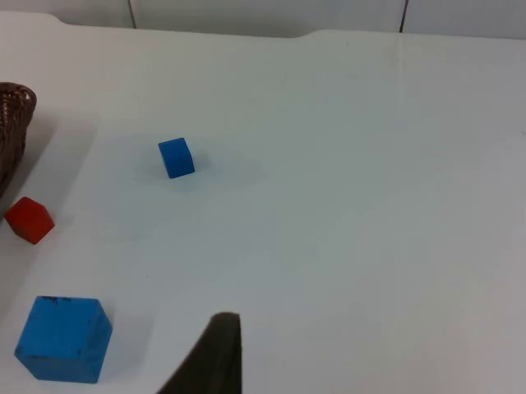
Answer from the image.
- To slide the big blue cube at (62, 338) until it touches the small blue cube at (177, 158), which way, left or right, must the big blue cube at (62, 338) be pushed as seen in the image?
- right
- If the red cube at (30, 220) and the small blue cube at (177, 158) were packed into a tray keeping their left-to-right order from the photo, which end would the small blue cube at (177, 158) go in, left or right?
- right
